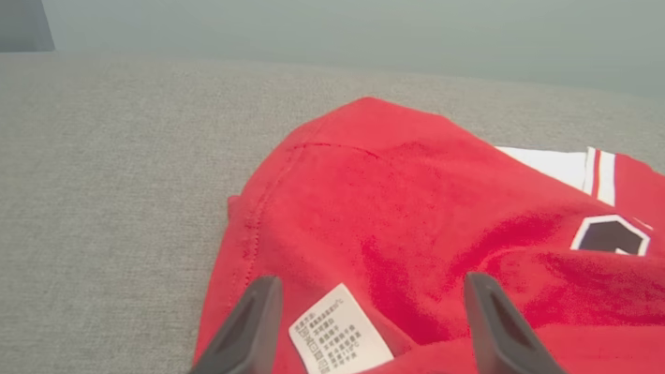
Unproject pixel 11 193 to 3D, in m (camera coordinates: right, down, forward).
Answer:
(-0.150, 0.004, 0.231)

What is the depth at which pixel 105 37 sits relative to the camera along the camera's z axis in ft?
2.271

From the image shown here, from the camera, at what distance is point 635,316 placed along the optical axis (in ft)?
0.468

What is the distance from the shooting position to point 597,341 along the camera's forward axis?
12.8cm

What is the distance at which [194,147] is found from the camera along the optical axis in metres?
0.268

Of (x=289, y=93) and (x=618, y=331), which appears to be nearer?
(x=618, y=331)

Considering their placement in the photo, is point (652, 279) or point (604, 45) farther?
point (604, 45)

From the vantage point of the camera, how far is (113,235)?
0.208 metres

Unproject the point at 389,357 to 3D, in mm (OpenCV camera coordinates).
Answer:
(16, 50, 133)

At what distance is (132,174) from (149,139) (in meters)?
0.036

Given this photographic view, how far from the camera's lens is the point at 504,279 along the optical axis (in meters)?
0.154

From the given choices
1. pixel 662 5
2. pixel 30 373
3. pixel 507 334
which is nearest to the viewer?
pixel 507 334

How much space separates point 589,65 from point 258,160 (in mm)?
656

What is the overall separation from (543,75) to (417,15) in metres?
0.227

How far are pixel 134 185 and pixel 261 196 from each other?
0.274 feet

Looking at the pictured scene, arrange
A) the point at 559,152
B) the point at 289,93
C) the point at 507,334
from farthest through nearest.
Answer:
the point at 289,93 > the point at 559,152 > the point at 507,334

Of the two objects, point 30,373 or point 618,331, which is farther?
point 30,373

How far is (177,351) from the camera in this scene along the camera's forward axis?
0.165m

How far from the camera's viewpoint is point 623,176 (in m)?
0.253

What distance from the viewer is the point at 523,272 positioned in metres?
0.154

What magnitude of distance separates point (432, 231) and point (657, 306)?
8.1 cm

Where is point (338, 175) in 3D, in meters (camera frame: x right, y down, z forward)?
(0.003, -0.004, 0.195)
